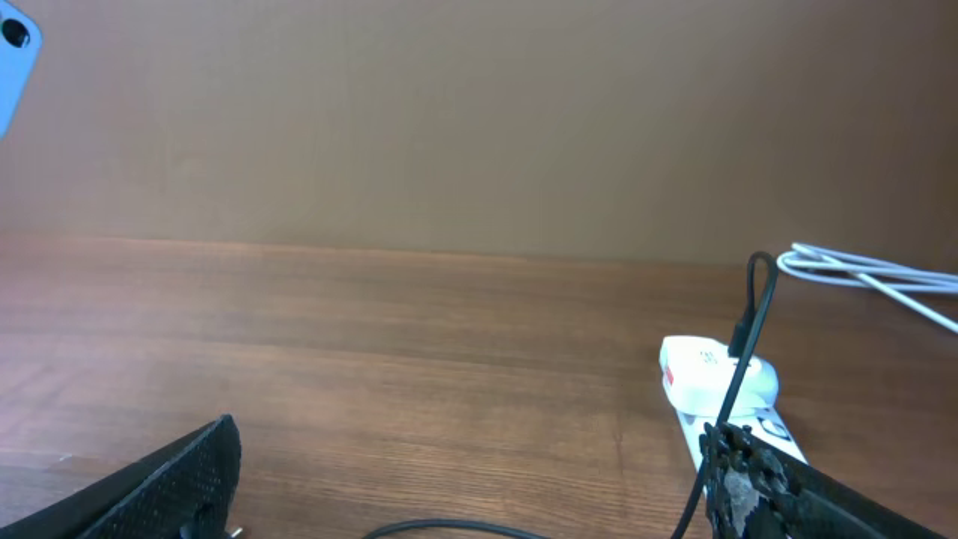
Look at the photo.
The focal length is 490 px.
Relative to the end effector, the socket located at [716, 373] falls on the right.
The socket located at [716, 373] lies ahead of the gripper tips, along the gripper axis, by 7.7 in.
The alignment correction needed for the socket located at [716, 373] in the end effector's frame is 6.4 in right and 5.1 in down.
